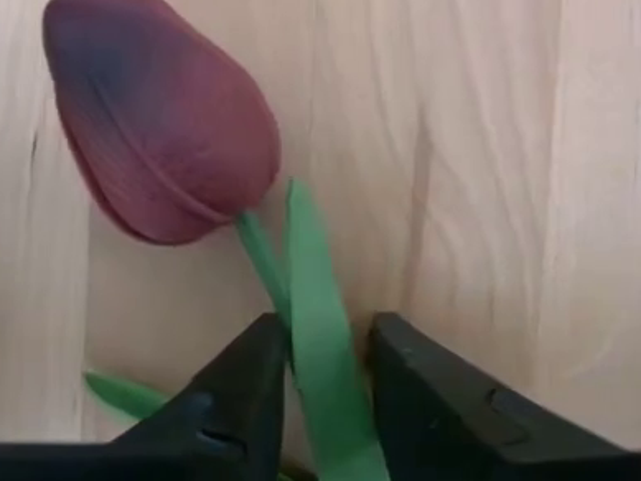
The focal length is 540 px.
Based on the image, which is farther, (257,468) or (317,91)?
(317,91)

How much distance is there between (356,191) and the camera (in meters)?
0.097

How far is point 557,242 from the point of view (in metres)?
0.098

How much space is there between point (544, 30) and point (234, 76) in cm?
5.6

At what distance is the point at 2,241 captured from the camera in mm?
102

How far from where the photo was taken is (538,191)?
3.84 inches

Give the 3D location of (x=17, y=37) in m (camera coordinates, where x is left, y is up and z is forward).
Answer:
(0.062, 0.042, 0.103)

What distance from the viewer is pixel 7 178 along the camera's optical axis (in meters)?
0.103

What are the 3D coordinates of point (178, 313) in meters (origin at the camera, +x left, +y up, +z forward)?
(0.027, -0.014, 0.100)

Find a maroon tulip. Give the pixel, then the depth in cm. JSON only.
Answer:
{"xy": [165, 112], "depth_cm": 8.0}

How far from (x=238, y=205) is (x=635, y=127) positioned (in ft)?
0.231

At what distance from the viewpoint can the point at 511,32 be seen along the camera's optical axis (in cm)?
9.8

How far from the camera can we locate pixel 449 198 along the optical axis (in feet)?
0.318

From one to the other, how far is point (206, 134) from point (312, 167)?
0.022 meters

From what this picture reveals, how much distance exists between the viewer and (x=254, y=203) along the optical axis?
0.294 feet

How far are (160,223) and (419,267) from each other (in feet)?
0.150

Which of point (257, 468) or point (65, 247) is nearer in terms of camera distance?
point (257, 468)

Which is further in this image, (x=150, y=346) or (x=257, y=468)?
(x=150, y=346)
